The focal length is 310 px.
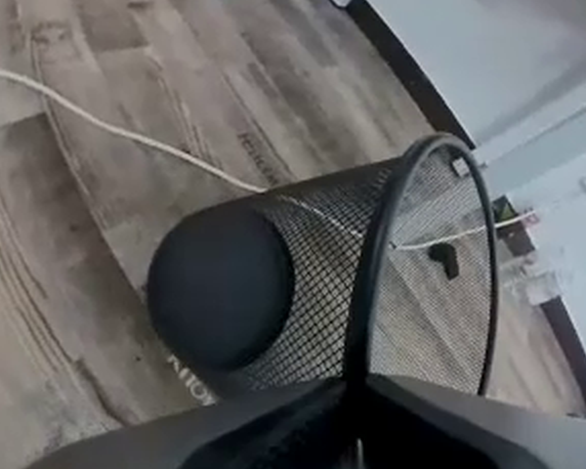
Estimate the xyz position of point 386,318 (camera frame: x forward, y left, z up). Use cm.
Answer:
(49.8, -15.5, -14.5)

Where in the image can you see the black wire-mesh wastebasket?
[312,291]

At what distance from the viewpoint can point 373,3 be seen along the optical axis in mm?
849

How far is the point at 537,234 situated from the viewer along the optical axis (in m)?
0.806

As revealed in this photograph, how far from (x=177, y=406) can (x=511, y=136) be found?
37.90 inches

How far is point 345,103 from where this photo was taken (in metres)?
0.682

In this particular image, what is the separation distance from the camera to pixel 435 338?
21.29 inches

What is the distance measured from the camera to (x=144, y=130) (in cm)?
40.8

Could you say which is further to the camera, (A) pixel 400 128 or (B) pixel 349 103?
(A) pixel 400 128

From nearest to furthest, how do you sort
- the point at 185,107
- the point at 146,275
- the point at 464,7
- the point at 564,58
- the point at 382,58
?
the point at 146,275, the point at 185,107, the point at 564,58, the point at 464,7, the point at 382,58

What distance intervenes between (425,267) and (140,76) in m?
0.623

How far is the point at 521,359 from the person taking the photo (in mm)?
684

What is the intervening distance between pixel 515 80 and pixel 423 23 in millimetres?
335

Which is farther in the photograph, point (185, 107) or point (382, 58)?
point (382, 58)

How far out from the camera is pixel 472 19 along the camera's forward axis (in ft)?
2.223

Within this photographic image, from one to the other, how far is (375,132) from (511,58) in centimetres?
47.3

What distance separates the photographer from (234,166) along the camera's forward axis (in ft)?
1.516

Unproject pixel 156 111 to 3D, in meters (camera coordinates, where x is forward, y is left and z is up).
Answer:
(0.427, 0.201, 0.175)
